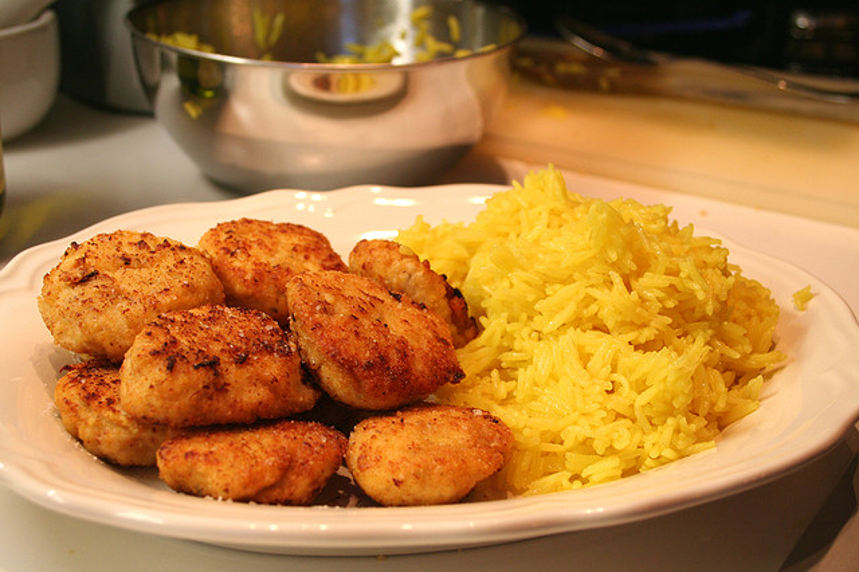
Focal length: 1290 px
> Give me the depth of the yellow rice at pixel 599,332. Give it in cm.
Roughly 46.5cm.
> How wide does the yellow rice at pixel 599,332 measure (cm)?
My estimate is 12.0cm.
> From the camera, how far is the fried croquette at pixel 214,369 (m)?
The camera is 0.405m from the fried croquette at pixel 214,369.
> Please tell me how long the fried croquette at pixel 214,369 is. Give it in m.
I make the fried croquette at pixel 214,369 about 0.058m.
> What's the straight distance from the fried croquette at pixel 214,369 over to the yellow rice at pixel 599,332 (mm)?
About 143mm, straight-line.
